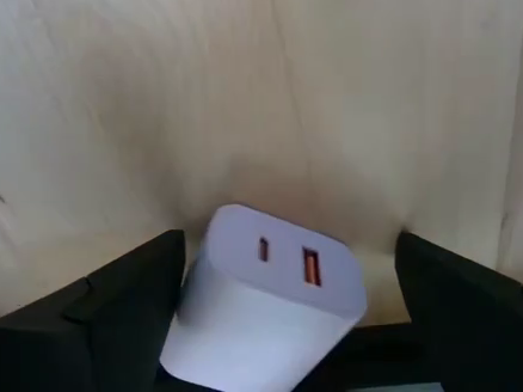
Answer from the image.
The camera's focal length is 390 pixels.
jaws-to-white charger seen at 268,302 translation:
left 0.007 m / down 0.000 m / back 0.024 m
